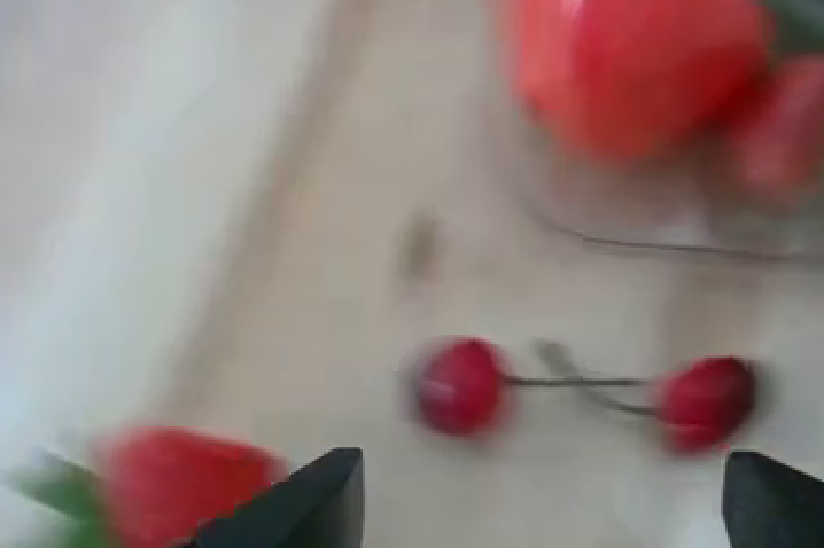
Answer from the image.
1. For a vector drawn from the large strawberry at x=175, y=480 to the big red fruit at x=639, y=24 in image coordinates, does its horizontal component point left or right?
right
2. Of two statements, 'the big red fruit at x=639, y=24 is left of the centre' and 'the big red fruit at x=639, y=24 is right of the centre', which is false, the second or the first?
the first
